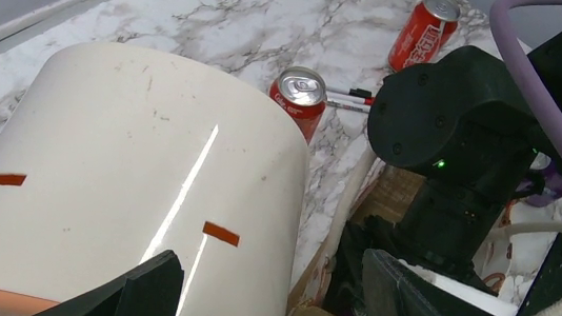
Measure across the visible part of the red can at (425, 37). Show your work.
True size ≈ 5.6 cm
Endpoints: (407, 23), (439, 47)
Size in pixels = √((439 − 407)² + (47 − 23)²) = 40 px
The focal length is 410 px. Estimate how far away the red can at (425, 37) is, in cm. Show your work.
Depth = focal length × true size ÷ size in pixels = 410 × 5.6 ÷ 40 = 57.4 cm
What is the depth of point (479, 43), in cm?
72.1
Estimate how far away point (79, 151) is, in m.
0.22
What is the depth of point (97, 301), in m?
0.09
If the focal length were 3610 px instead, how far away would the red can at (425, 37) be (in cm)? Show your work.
Depth = focal length × true size ÷ size in pixels = 3610 × 5.6 ÷ 40 = 505.4 cm
